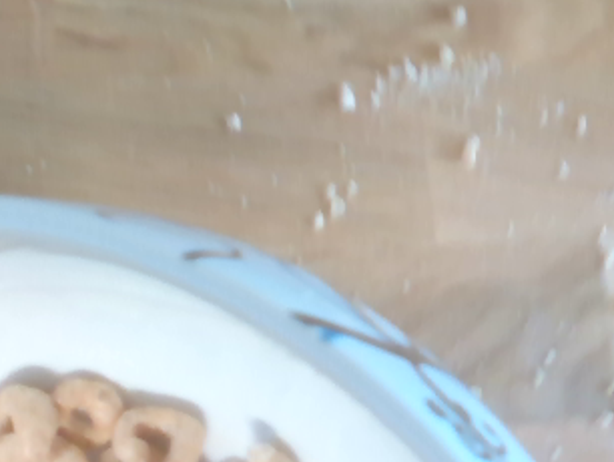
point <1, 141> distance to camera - 31.2 centimetres
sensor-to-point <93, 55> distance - 32.3 centimetres
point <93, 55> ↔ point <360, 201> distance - 8.2 centimetres
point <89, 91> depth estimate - 32.1 centimetres
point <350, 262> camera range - 32.9 centimetres
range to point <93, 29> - 32.4 centimetres
